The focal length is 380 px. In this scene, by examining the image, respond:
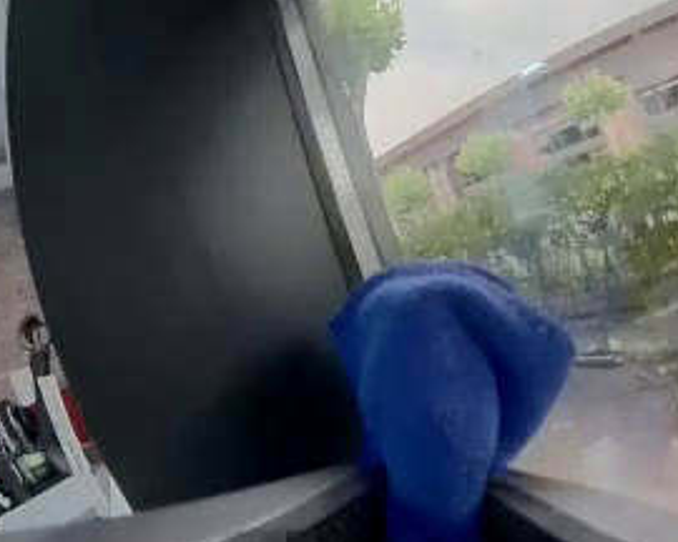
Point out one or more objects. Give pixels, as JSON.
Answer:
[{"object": "dark grey metal window post", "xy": [164, 214]}]

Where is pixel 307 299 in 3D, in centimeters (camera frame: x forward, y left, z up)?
(16.1, 1.3, -1.2)

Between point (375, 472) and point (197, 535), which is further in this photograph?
point (375, 472)

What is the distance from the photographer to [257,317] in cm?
14.9

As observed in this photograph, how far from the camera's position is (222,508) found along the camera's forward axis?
0.076 metres

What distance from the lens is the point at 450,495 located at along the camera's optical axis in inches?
3.05

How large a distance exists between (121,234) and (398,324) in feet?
0.321

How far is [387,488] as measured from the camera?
8.8 cm

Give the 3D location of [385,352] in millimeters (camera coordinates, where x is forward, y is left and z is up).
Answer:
(95, -11, -21)

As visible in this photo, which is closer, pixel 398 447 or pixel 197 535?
pixel 197 535

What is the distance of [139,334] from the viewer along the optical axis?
127 mm

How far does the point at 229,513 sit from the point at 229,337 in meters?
0.076

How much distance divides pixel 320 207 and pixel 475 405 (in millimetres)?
112

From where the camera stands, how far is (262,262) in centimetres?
15.4

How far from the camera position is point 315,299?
0.162m

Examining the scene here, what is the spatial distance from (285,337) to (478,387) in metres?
0.087

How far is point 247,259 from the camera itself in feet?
0.495
